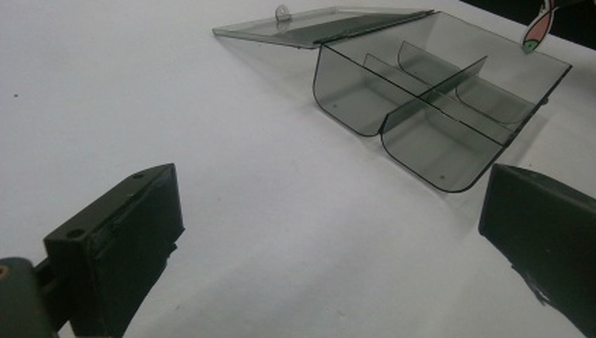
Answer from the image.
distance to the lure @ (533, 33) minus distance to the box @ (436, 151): 12.4 centimeters.
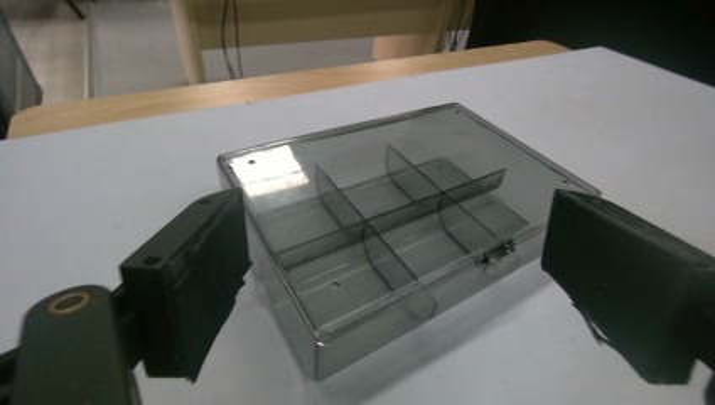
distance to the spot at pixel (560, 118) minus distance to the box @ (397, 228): 15.3 centimeters.
